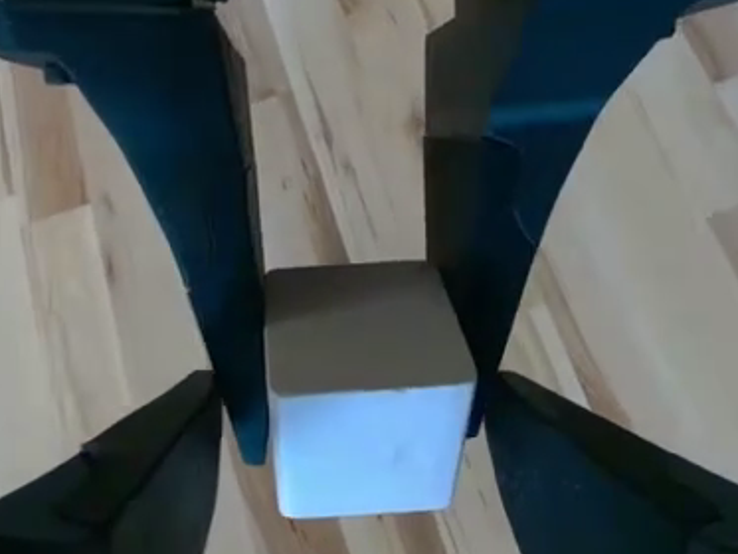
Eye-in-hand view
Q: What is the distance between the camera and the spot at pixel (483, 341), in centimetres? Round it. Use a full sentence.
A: In this image, the depth of the spot at pixel (483, 341) is roughly 12 centimetres.
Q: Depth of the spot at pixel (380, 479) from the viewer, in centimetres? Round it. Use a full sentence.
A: Relative to the camera, the spot at pixel (380, 479) sits at a depth of 11 centimetres.
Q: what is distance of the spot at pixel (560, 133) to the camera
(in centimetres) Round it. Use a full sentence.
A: In camera coordinates, the spot at pixel (560, 133) has a depth of 10 centimetres.
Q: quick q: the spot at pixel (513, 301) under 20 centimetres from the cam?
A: Yes.
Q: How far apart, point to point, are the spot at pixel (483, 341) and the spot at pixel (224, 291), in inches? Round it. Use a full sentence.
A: The straight-line distance between the spot at pixel (483, 341) and the spot at pixel (224, 291) is 2 inches.
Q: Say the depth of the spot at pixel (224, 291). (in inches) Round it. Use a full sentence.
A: Measured from the camera, the spot at pixel (224, 291) is 4 inches away.
